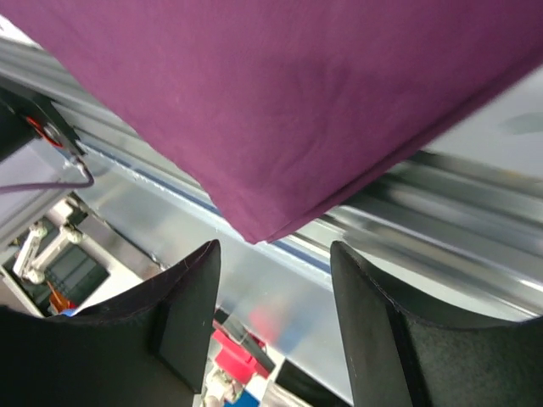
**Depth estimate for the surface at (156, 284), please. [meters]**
Maybe 0.095 meters.

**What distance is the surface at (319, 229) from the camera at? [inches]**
The depth is 6.2 inches.

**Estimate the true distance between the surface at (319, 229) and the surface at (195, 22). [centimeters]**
About 9.8 centimeters apart.

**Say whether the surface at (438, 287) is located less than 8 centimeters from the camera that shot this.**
no

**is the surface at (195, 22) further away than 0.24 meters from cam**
no

